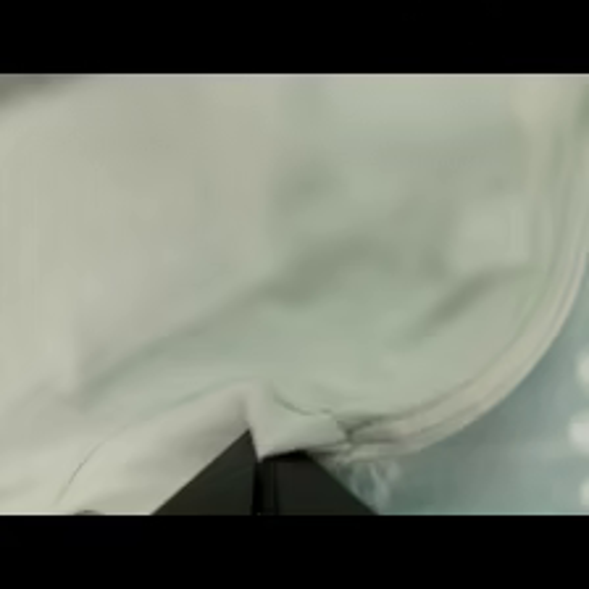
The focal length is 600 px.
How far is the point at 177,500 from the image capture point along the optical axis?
13.8 centimetres

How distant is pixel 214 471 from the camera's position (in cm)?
15.5

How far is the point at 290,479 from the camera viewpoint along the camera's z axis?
0.497 feet
